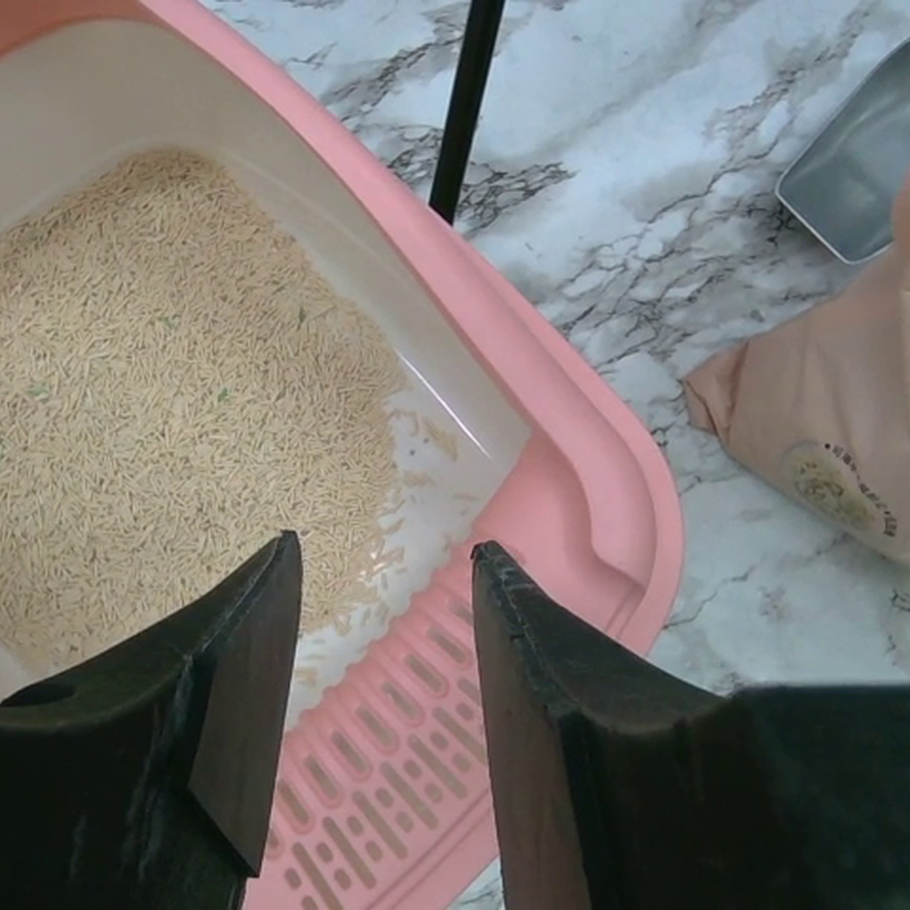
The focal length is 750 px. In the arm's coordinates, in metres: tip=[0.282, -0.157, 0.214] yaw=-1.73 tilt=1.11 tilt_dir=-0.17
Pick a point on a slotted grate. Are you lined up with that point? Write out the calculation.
Slotted grate: pixel (393, 759)
Going straight down, the gripper lands at: (398, 604)
Error right in the picture ≈ 0.000 m
Error up in the picture ≈ -0.055 m
Picture right, in the arm's axes = (cos(yaw), sin(yaw)) = (cos(-1.73), sin(-1.73)) = (-0.159, -0.987)
Picture up, in the arm's axes = (-sin(yaw), cos(yaw)) = (0.987, -0.159)
Move = error right × picture right + error up × picture up = 0.000 × (-0.159, -0.987) + (-0.055) × (0.987, -0.159) = (-0.054, 0.009) m
New position = tip + move = (0.282, -0.157) + (-0.054, 0.009) = (0.228, -0.148) m
Distance to move = √((-0.054)² + 0.009²) = 0.055 m
Lined up (within 0.02 m)? 0.055 ≥ 0.02, so no
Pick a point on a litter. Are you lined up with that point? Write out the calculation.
Litter: pixel (127, 400)
Going straight down, the gripper lands at: (398, 604)
Error right in the picture ≈ -0.126 m
Error up in the picture ≈ 0.093 m
Picture right, in the arm's axes = (cos(yaw), sin(yaw)) = (cos(-1.73), sin(-1.73)) = (-0.159, -0.987)
Picture up, in the arm's axes = (-sin(yaw), cos(yaw)) = (0.987, -0.159)
Move = error right × picture right + error up × picture up = -0.126 × (-0.159, -0.987) + 0.093 × (0.987, -0.159) = (0.112, 0.110) m
New position = tip + move = (0.282, -0.157) + (0.112, 0.110) = (0.394, -0.047) m
Distance to move = √(0.112² + 0.110²) = 0.157 m
Lined up (within 0.02 m)? 0.157 ≥ 0.02, so no
